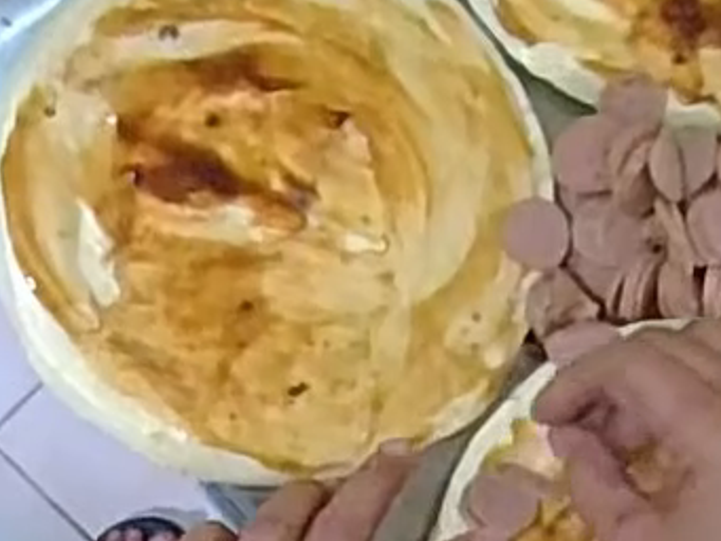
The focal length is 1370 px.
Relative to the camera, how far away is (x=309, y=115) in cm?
51.1

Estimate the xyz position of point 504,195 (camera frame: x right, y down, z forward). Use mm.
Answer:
(53, -28, 517)

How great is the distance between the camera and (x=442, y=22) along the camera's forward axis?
52.7 cm

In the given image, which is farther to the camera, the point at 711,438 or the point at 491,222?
the point at 491,222

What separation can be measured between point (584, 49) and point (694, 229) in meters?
0.08

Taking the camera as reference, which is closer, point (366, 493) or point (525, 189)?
point (366, 493)

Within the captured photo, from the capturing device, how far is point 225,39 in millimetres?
503

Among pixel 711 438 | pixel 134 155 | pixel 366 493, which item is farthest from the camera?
pixel 134 155

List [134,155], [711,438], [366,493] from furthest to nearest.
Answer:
[134,155] → [366,493] → [711,438]

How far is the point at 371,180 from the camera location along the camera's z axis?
20.15 inches

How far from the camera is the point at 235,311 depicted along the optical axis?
0.49 metres

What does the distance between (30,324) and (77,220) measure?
40mm

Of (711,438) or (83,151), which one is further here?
(83,151)

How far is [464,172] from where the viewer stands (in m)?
0.52

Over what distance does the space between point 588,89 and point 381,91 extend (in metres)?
0.08

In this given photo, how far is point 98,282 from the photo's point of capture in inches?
18.88

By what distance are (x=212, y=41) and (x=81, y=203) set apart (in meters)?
0.08

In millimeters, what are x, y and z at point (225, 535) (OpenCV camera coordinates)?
(-45, 87, 444)

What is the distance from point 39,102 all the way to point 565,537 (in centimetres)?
24.6

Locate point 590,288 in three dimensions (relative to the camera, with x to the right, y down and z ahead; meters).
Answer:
(0.086, 0.007, 0.516)

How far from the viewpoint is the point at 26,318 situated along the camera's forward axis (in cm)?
47.2

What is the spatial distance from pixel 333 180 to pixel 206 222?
0.05 m

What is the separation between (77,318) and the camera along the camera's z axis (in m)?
0.47
